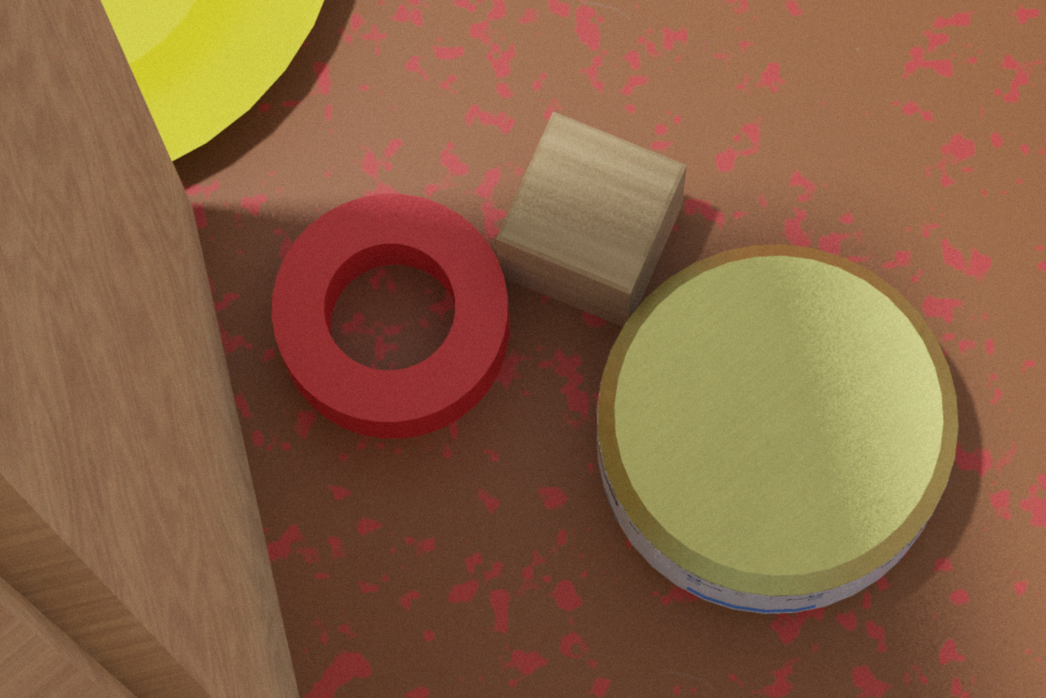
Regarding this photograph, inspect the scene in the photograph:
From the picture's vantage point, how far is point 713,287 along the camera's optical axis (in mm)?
696

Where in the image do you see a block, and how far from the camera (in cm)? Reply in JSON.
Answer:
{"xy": [590, 219], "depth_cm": 70.1}

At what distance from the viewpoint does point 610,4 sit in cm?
75.1

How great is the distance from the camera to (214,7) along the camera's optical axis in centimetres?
74.5

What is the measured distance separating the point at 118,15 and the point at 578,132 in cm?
12.9

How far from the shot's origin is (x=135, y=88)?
0.638m

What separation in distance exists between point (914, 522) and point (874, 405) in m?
0.029

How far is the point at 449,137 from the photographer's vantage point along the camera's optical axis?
2.438 feet

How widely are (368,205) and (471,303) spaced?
1.40 inches

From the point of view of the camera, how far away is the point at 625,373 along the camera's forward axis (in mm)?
691

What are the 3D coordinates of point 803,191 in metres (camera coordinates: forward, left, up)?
(0.738, -0.071, 0.040)

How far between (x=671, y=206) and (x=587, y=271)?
2.8cm

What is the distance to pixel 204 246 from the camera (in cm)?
73.7

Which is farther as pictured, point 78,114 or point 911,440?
point 911,440

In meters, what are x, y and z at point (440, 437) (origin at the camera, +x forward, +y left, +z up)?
(0.724, 0.020, -0.022)

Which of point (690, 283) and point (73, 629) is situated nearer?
point (73, 629)

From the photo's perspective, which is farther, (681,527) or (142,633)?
(681,527)

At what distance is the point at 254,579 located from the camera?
0.650 m
